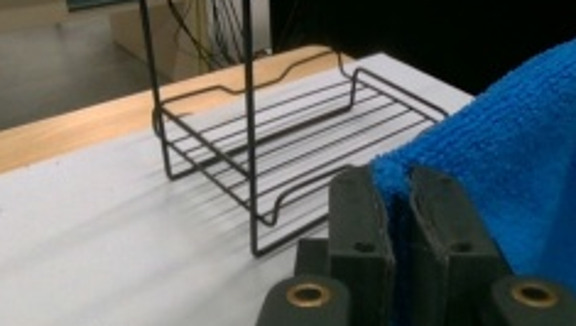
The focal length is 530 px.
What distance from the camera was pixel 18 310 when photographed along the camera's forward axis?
0.30 metres

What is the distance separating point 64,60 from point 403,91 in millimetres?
1764

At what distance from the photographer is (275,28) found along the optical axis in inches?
62.33

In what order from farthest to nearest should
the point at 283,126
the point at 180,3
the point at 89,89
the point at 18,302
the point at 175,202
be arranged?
the point at 89,89
the point at 180,3
the point at 283,126
the point at 175,202
the point at 18,302

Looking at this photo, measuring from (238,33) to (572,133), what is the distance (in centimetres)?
183.3

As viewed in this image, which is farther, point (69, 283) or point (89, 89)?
point (89, 89)

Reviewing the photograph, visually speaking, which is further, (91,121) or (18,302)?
(91,121)

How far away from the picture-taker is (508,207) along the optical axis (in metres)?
0.15

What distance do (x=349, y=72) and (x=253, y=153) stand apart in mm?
313

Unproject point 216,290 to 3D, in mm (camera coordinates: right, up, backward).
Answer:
(-42, -76, -320)

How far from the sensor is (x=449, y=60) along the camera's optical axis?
1394 millimetres

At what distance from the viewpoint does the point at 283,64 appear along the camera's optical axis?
63.6 cm

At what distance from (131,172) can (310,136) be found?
0.15m

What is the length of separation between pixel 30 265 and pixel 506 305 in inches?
13.11

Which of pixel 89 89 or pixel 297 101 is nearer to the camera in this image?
pixel 297 101

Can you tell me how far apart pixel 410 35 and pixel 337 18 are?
23.4cm

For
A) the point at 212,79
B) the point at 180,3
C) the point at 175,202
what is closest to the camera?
the point at 175,202

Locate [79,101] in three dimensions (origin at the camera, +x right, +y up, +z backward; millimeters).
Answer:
(-658, 194, -1764)

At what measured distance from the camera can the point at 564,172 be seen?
0.16 m

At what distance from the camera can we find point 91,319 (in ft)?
0.98

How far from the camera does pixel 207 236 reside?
0.36 meters

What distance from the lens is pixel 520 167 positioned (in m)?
0.15

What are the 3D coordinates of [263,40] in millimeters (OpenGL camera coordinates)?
(-88, 465, -2059)
